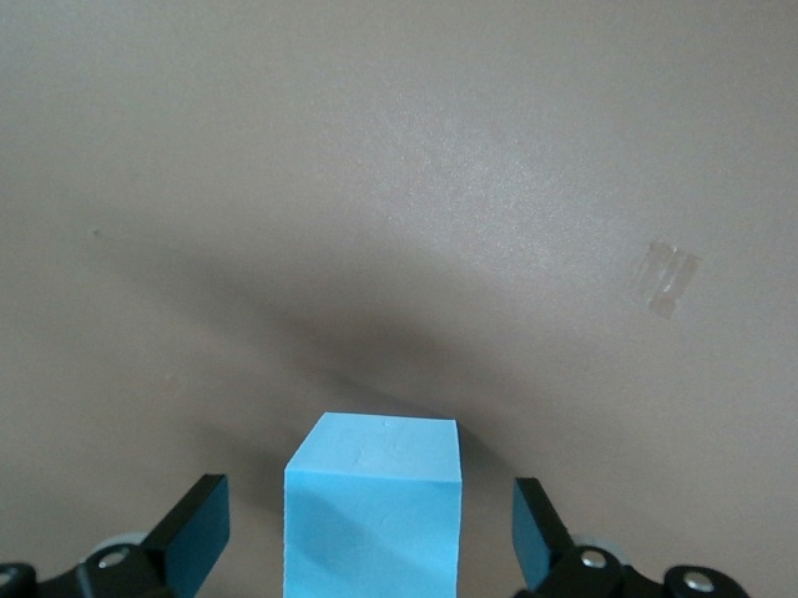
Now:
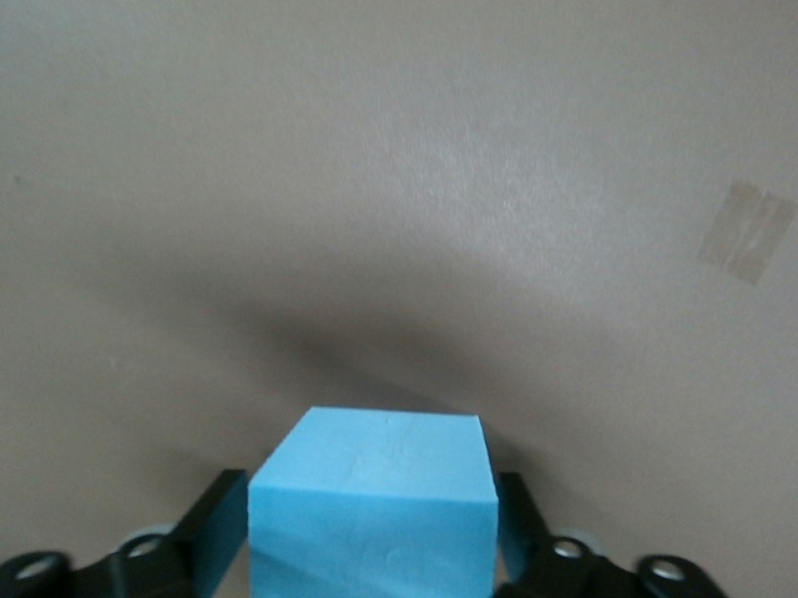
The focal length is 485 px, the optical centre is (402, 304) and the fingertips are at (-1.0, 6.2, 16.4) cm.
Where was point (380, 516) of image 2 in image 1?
[379, 492]
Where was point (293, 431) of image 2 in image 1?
[312, 431]
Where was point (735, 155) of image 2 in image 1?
[652, 220]
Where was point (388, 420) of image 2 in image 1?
[385, 423]
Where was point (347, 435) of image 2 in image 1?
[353, 434]
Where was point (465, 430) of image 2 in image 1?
[444, 431]
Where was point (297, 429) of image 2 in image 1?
[315, 429]
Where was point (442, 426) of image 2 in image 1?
[426, 428]
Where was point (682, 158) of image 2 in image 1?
[613, 221]
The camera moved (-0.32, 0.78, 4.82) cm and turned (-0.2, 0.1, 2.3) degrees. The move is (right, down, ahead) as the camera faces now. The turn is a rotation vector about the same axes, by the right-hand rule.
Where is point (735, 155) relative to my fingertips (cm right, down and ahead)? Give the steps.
Match in image 1: (652, 220)
Lens distortion: small
Without the rotation = (652, 220) rotated by (0.2, -0.1, -2.3) degrees = (647, 208)
Shift in x = 647 - 735 = -88 px
Pixels from centre = 647 - 402 = 245 px
Depth = (focal length * move right - pixels from centre * move ahead) / shift = (485 * (-0.32) - 245 * 4.82) / (-88) = (-155.2 - 1180.9) / (-88) = -1336.1 / (-88) = 15.2 cm
Right of the camera = (x - centre x) * depth / focal length = (735 - 402) * 15.2 / 485 = 10.4 cm
Down from the camera = (y - centre y) * depth / focal length = (155 - 304) * 15.2 / 485 = -4.7 cm
Offset = (right, down, depth) - fingertips = (10.4, -4.7, 15.2) - (-1.0, 6.2, 16.4) = (11.4, -10.9, -1.2) cm
If I closed now, would that point be between the fingertips? no
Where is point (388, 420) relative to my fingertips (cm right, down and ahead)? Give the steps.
Match in image 1: (385, 423)
Lens distortion: small
Without the rotation = (385, 423) rotated by (0.2, -0.1, -2.3) degrees = (389, 422)
Shift in y = 422 - 420 = 2 px, too small to triangulate
Estimated depth ~ 16.7 cm
Right of the camera = (x - centre x) * depth / focal length = (388 - 402) * 16.7 / 485 = -0.5 cm
Down from the camera = (y - centre y) * depth / focal length = (420 - 304) * 16.7 / 485 = 4.0 cm
Offset = (right, down, depth) - fingertips = (-0.5, 4.0, 16.7) - (-1.0, 6.2, 16.4) = (0.5, -2.2, 0.3) cm
If I closed now, would that point be between the fingertips? no
